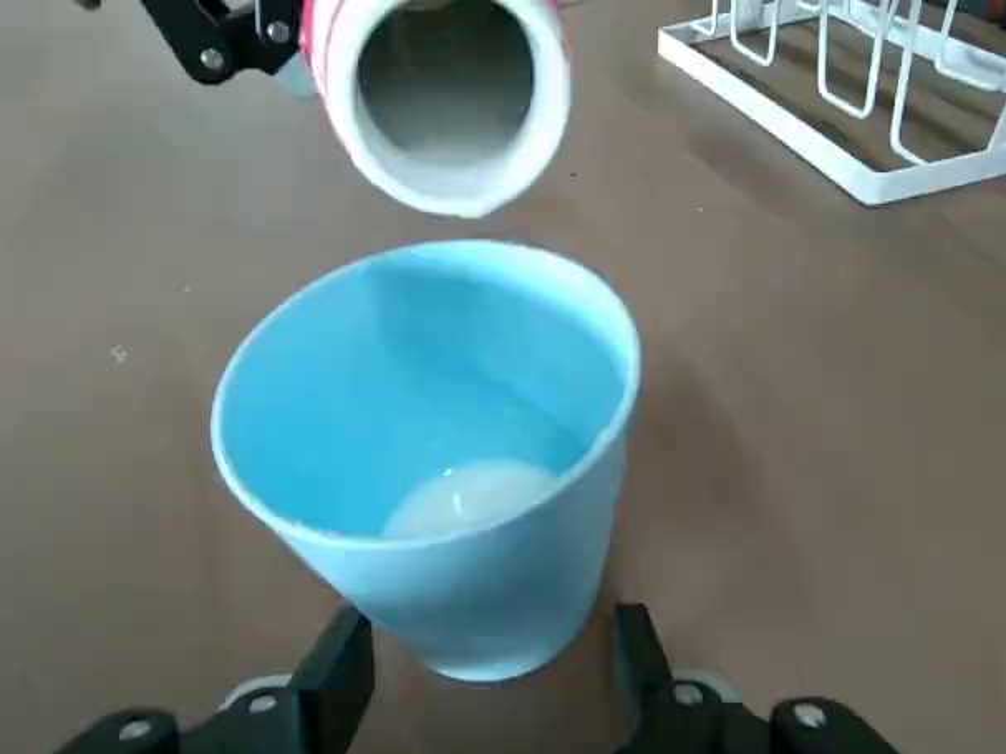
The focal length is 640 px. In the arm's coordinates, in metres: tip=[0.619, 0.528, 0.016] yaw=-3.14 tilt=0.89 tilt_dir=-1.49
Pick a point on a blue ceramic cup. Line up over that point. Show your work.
Blue ceramic cup: pixel (483, 615)
Going straight down, the gripper lands at: (503, 645)
Offset right in the picture ≈ 0.004 m
Offset up in the picture ≈ -0.018 m (as if seen from straight overhead; perspective puts the point's pixel above the landing spot)
Picture right, in the arm's axes = (cos(yaw), sin(yaw)) = (cos(-3.14), sin(-3.14)) = (-1.000, -0.002)
Picture up, in the arm's axes = (-sin(yaw), cos(yaw)) = (0.002, -1.000)
Move = offset right × picture right + offset up × picture up = 0.004 × (-1.000, -0.002) + (-0.018) × (0.002, -1.000) = (-0.004, 0.018) m
New position = tip + move = (0.619, 0.528) + (-0.004, 0.018) = (0.615, 0.546) m
Length of the move = √((-0.004)² + 0.018²) = 0.018 m
Lined up to begin with (within 0.02 m)? 0.018 < 0.02, so yes
